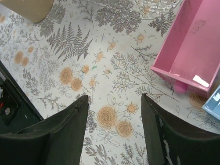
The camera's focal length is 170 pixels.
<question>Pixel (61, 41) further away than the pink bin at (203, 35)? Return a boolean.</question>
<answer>True</answer>
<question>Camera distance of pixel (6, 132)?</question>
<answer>About 0.475 meters.</answer>
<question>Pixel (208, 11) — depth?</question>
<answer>About 0.268 meters.</answer>
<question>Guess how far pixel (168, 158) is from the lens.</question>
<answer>About 0.073 meters.</answer>
